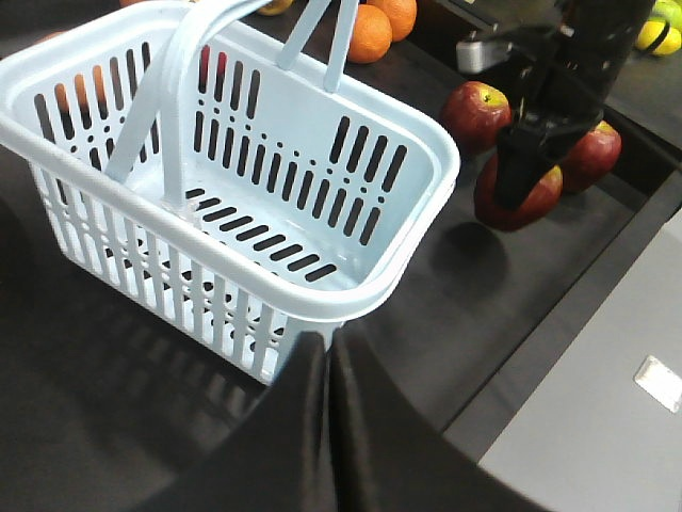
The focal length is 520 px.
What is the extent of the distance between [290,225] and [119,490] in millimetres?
243

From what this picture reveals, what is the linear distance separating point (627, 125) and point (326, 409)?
65.2 cm

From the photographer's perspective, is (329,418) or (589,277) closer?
(329,418)

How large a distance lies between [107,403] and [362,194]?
0.779 feet

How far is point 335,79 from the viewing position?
382 millimetres

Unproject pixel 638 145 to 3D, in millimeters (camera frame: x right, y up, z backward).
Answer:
(364, 112, -634)

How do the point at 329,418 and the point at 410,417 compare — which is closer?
the point at 410,417

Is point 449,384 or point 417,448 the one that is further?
point 449,384

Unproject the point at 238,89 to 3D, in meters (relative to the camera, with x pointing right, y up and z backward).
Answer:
(-0.079, 0.126, -0.443)

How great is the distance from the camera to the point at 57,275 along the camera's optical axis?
1.299 ft

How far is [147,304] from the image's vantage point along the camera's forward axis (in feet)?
1.216

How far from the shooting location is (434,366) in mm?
415

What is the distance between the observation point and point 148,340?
37.7cm

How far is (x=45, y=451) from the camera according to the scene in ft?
1.037

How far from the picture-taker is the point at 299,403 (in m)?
0.084

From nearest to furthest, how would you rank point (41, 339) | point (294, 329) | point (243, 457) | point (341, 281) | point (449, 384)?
1. point (243, 457)
2. point (294, 329)
3. point (41, 339)
4. point (449, 384)
5. point (341, 281)

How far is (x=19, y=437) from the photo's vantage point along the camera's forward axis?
31.8 cm

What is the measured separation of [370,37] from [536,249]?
0.336 m

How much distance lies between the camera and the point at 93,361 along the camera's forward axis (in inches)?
14.11

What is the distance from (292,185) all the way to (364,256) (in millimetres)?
92

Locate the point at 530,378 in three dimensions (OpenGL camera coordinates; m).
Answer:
(0.130, -0.091, -0.350)

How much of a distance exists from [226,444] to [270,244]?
1.278ft

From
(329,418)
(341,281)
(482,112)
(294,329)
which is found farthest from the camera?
(482,112)
